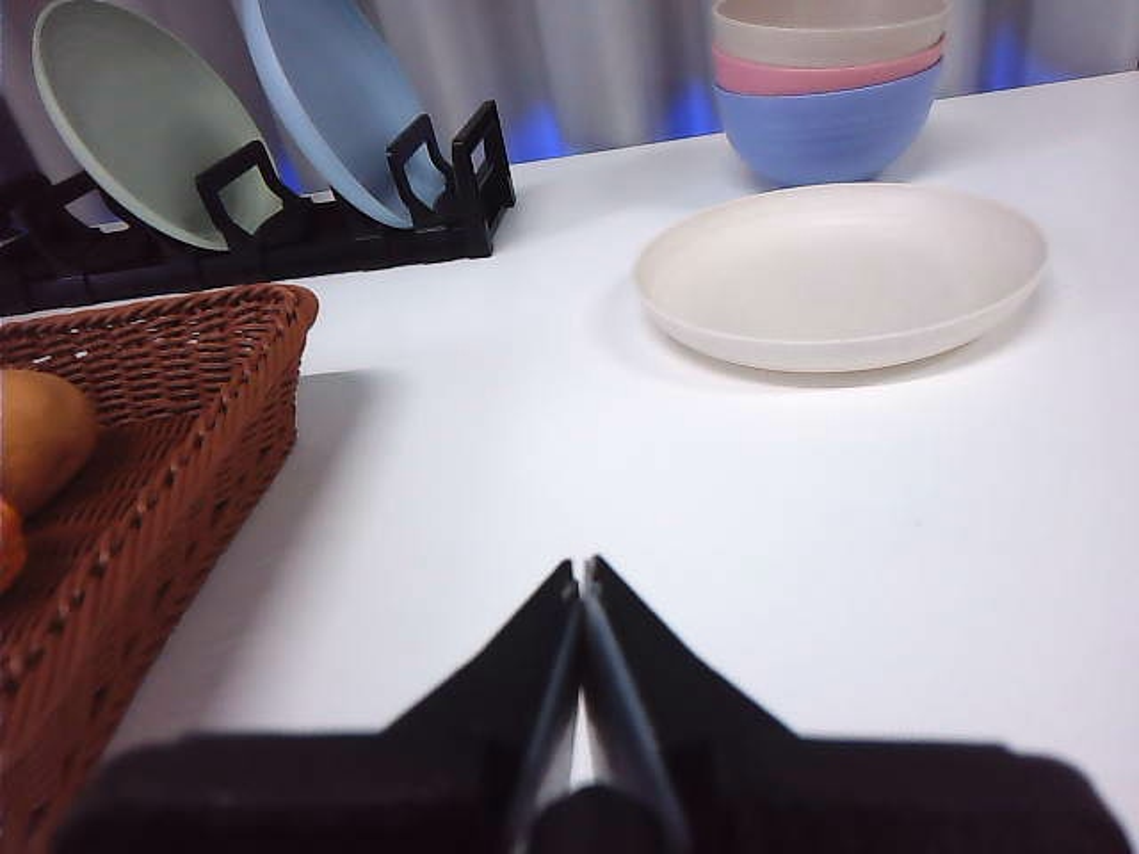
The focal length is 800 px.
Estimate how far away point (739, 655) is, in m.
0.25
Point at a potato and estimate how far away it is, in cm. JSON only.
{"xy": [36, 436], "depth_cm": 32.3}
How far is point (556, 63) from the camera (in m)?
0.72
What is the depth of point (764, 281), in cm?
45.0
